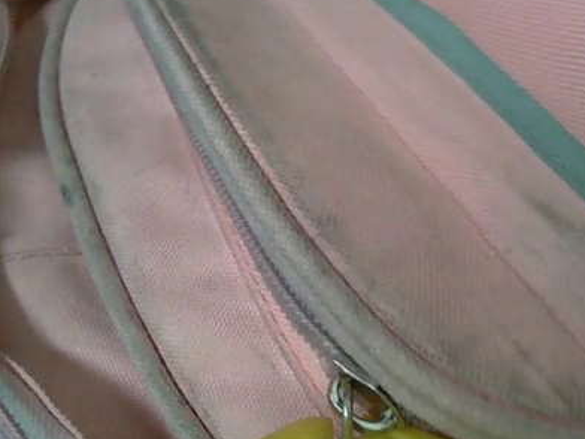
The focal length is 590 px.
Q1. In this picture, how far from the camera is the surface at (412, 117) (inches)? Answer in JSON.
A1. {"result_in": 5.3}

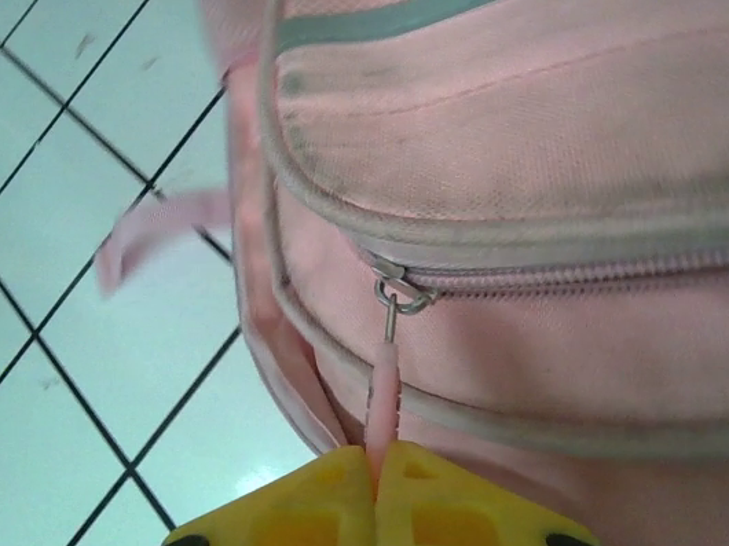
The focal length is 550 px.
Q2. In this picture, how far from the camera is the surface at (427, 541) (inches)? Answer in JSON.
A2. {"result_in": 2.8}

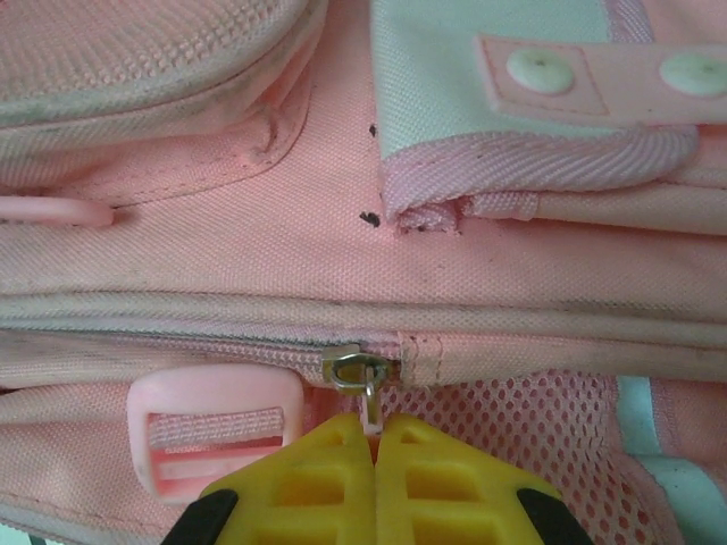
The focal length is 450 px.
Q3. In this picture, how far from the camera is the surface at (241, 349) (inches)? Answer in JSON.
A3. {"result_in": 3.5}

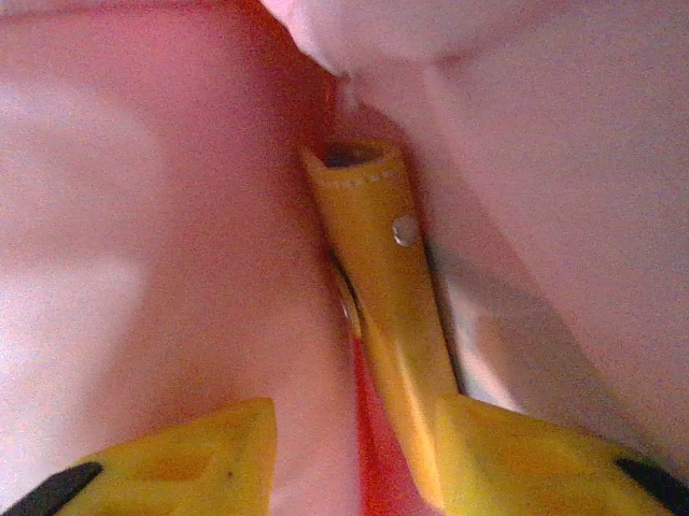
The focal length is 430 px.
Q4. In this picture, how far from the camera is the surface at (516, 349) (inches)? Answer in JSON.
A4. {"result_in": 3.2}

